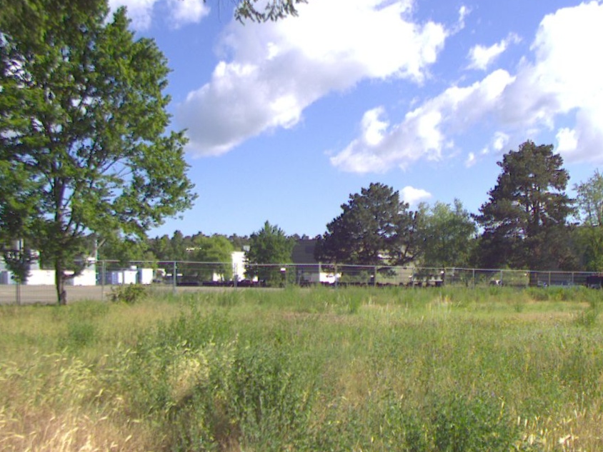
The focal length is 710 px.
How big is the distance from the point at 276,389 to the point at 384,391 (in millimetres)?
1249

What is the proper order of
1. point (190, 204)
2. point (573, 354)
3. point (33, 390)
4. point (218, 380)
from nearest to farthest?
1. point (218, 380)
2. point (33, 390)
3. point (573, 354)
4. point (190, 204)

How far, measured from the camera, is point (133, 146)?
25.3 metres

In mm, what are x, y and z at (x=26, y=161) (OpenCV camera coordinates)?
(-9721, -2190, 25586)

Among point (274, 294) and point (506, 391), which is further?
point (274, 294)

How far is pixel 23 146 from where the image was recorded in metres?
25.3

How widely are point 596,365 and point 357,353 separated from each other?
3.10 meters

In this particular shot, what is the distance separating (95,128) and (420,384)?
69.8 ft

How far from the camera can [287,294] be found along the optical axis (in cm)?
3119

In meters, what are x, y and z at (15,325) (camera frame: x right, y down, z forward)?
(-7.46, 2.50, 18.54)

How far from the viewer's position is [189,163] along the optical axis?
29405 mm

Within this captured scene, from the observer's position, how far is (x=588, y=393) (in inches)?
292

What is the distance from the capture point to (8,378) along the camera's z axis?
7267 millimetres

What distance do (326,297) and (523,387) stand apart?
953 inches

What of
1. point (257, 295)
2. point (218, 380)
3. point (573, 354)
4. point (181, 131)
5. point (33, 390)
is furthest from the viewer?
point (257, 295)

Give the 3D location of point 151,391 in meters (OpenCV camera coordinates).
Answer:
(-1.40, 1.50, 6.60)

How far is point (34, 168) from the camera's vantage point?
90.6 ft

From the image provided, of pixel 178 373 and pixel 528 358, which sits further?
pixel 528 358

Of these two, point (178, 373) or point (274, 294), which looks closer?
point (178, 373)

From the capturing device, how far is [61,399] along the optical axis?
6851mm

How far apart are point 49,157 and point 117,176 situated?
4.07 metres

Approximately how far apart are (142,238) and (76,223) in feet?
8.58

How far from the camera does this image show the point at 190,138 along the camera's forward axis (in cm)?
2475
